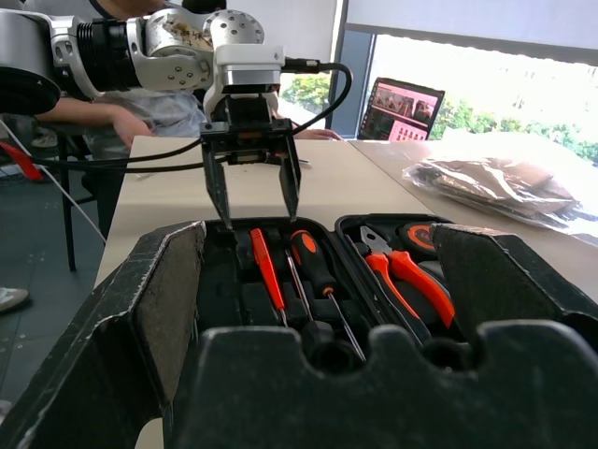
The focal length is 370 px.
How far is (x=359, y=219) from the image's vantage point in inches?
15.36

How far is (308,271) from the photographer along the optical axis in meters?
0.31

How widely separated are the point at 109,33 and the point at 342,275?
0.911 feet

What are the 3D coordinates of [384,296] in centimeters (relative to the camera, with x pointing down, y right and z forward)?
(5.6, 7.0, 28.1)

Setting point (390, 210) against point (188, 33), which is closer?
point (188, 33)

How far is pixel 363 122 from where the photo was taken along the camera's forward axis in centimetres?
125.2

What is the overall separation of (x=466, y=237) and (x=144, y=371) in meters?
0.07

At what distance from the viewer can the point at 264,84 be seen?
0.28 m

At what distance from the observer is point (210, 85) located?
33.2 centimetres

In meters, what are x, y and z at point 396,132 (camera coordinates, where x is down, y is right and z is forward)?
(-0.271, 0.307, 1.091)

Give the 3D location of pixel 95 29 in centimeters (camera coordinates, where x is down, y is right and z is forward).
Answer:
(-15.7, -16.0, 29.5)

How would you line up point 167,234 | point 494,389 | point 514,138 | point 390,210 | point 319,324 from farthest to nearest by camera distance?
point 514,138, point 390,210, point 319,324, point 167,234, point 494,389

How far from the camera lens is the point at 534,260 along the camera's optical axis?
0.07 metres

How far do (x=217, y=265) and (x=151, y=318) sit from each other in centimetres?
25.8

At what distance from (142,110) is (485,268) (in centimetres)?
102.9

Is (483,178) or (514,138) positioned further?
(514,138)

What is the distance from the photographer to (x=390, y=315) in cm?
26.2

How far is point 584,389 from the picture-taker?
4.6 cm

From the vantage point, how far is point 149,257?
2.72 inches

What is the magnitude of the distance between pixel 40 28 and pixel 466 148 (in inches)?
25.00

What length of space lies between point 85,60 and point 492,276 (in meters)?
0.35

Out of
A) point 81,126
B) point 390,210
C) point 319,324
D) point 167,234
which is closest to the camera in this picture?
point 167,234

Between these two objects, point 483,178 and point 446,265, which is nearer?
point 446,265
